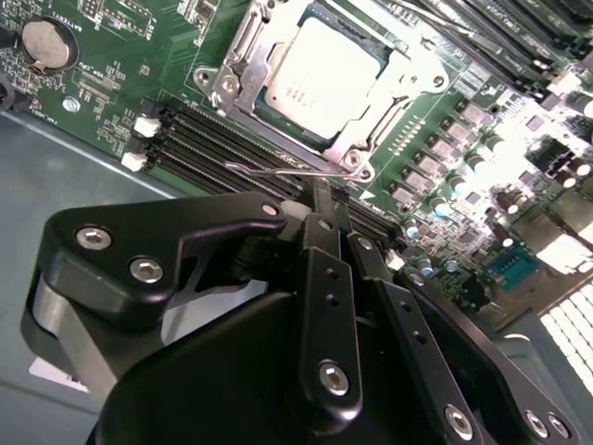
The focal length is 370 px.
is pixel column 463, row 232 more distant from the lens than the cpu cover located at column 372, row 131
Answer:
yep
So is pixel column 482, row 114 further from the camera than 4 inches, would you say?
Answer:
yep
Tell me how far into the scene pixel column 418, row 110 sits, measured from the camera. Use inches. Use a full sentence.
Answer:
Pixel column 418, row 110 lies at roughly 7 inches from the camera.
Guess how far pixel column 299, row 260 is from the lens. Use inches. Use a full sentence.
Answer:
In this image, the depth of pixel column 299, row 260 is roughly 4 inches.
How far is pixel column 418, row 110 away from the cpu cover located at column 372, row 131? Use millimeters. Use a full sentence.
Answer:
The straight-line distance between pixel column 418, row 110 and the cpu cover located at column 372, row 131 is 24 millimeters.
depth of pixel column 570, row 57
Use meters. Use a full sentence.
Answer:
Relative to the camera, pixel column 570, row 57 sits at a depth of 0.15 meters.
